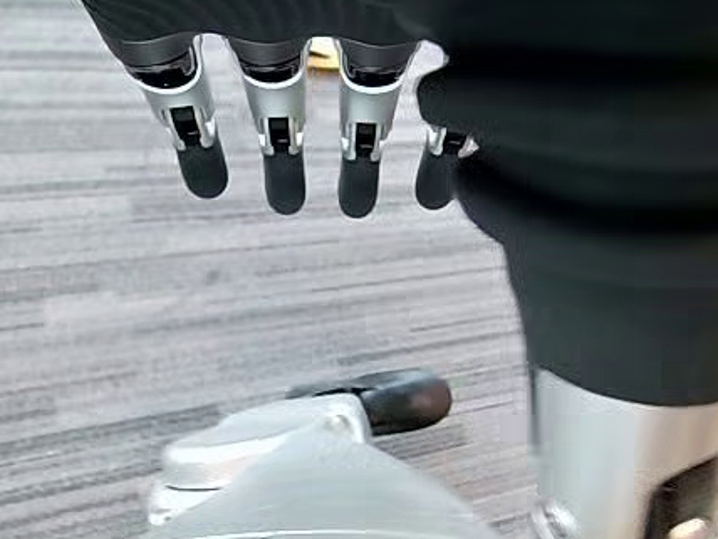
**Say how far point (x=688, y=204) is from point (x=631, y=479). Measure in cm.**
about 3.9 centimetres

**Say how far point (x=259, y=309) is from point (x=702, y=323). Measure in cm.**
about 57.4 centimetres

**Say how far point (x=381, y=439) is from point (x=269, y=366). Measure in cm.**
about 15.9 centimetres

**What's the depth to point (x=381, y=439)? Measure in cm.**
about 61.4 centimetres

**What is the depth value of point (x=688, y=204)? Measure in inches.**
about 2.0 inches

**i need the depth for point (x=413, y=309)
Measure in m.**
about 0.671 metres

